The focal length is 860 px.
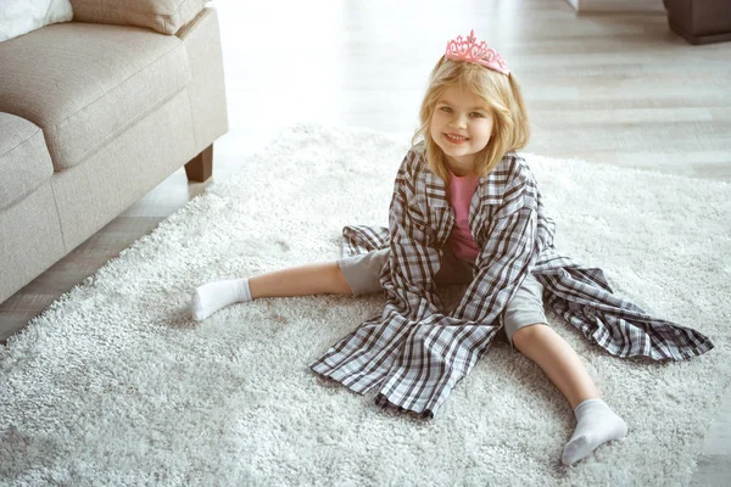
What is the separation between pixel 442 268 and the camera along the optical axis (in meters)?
2.01

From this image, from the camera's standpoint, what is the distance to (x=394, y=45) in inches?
148

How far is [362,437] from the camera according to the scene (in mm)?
1612

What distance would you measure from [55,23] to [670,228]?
1774 millimetres

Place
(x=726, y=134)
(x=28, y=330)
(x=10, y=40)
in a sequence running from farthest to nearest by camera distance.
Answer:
1. (x=726, y=134)
2. (x=10, y=40)
3. (x=28, y=330)

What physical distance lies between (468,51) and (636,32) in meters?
2.30

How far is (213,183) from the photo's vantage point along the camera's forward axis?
8.60 ft

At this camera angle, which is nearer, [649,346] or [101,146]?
[649,346]

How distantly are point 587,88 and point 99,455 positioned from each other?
7.55ft

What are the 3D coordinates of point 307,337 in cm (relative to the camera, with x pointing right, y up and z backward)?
(-13, -21, -190)

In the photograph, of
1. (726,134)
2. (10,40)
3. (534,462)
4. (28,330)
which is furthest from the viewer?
(726,134)

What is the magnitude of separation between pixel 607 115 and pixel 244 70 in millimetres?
1488

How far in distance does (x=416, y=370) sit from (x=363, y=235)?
54cm

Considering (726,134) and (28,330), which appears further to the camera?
(726,134)

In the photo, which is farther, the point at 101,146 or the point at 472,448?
the point at 101,146

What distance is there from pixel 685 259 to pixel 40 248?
5.06ft

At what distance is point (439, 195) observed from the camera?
1883 mm

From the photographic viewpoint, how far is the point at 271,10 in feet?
14.3

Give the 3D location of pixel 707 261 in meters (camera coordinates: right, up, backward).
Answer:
(0.84, -0.04, -2.11)

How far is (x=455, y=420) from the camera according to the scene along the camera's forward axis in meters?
1.65

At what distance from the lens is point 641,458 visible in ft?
5.06

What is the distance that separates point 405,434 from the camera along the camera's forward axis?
1.62 meters

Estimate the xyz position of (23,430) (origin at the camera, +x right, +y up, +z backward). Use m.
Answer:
(-0.65, -0.36, -1.65)
